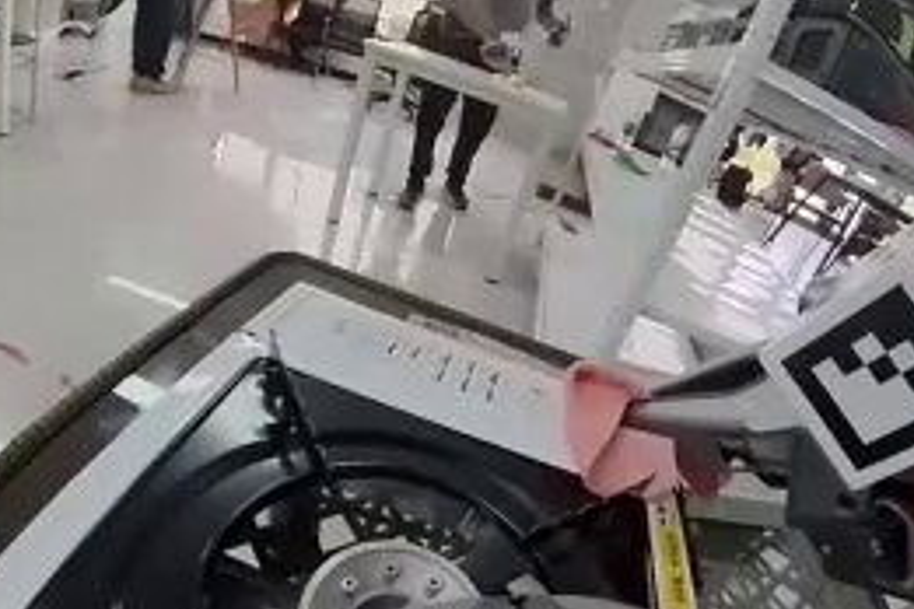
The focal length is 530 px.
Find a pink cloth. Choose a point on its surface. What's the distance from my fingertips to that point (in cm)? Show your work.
Where the fingertips would meet: at (547, 573), depth ≈ 11.0 cm
Pink cloth: at (625, 463), depth ≈ 27.2 cm
Ahead = object depth − fingertip depth = 27.2 − 11.0 = 16.2 cm
Right of the fingertips ≈ 5.2 cm
Down from the fingertips ≈ 1.7 cm
Straight-line distance = √(ahead² + right² + down²) = √(16.2² + 5.2² + 1.7²) = 17.1 cm
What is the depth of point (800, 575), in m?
0.384
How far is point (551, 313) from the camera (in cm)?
177.1
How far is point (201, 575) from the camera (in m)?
0.154
